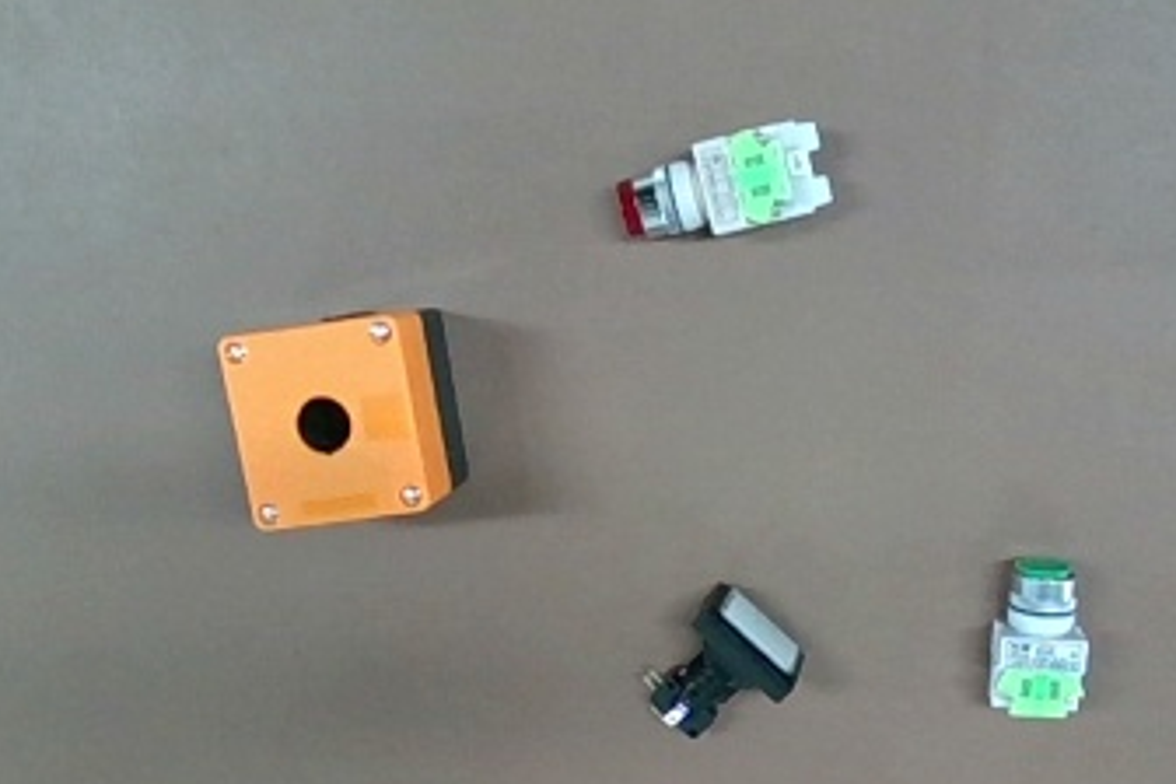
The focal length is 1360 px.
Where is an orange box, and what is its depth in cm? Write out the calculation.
Pixel: (348, 414)
Opposite edges: (235, 438), (456, 403)
Apparent span = √((456 - 235)² + (438 - 403)²) = 224 px
Real span ≈ 8.7 cm
Depth = focal length × real span / apparent span = 1360 × 8.7 / 224 = 52.8 cm
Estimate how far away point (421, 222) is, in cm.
56.8
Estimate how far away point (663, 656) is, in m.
0.602
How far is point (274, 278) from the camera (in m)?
0.574
